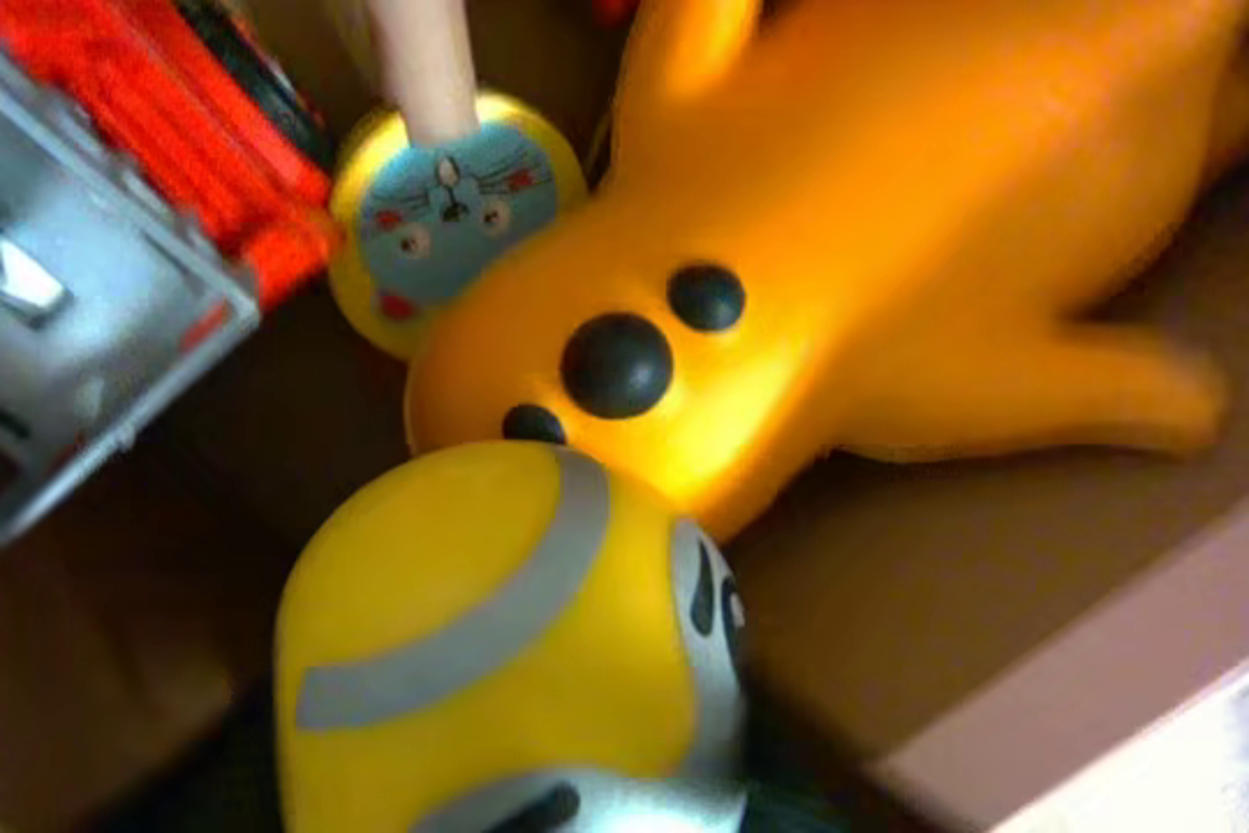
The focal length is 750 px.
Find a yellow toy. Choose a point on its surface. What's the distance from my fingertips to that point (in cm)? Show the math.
Where the fingertips would meet: pixel (513, 683), depth: about 9.5 cm
Yellow toy: pixel (510, 697), depth: about 6.4 cm
Forward = object depth - fingertip depth = 6.4 - 9.5 = -3.1 cm
Right of the fingertips: about 0.0 cm
Down from the fingertips: about -1.0 cm
Straight-line distance = sqrt(forward^2 + right^2 + down^2) = sqrt((-3.1)^2 + 0.0^2 + (-1.0)^2) = 3.3 cm
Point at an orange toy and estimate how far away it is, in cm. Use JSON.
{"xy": [912, 165], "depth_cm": 10.1}
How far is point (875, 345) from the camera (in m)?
0.105
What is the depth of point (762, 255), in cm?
10.1
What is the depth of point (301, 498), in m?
0.164
